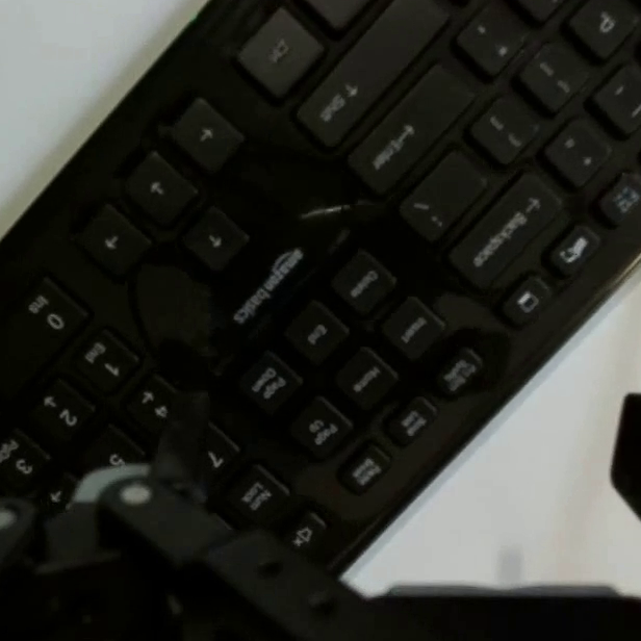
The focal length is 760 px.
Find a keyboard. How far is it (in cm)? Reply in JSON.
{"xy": [412, 144], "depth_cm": 20.6}
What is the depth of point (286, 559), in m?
0.092
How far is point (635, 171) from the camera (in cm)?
21.1
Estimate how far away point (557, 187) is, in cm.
21.1
